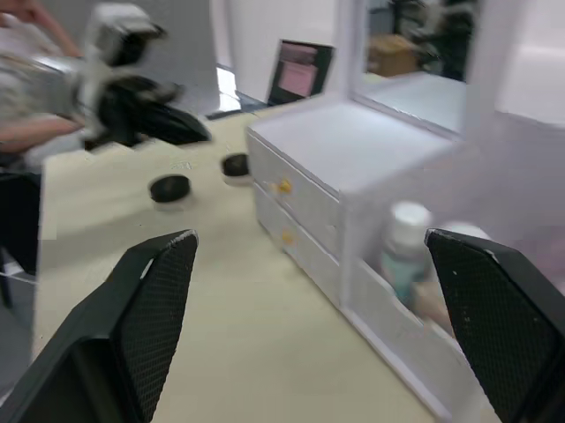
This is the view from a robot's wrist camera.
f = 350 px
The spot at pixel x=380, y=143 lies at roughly 0.282 meters from the camera.
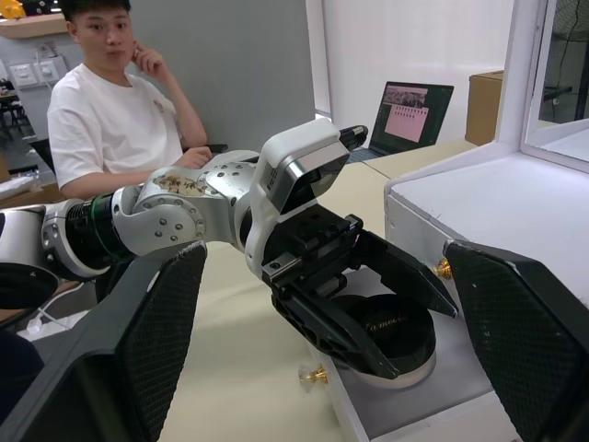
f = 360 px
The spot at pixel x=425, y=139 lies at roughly 1.042 meters from the camera.
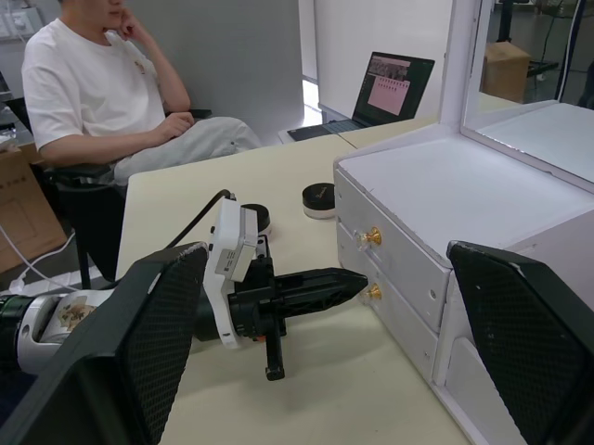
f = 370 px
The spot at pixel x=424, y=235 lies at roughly 0.212 meters from the camera.
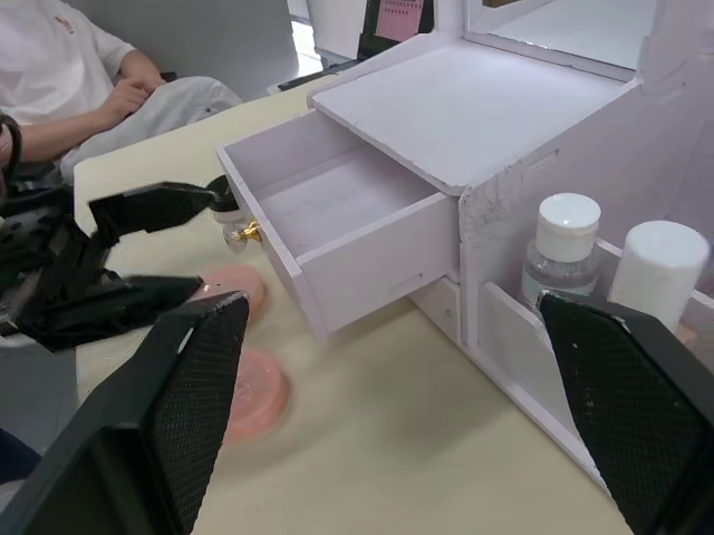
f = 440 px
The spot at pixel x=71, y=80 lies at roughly 1.001 meters from the camera.
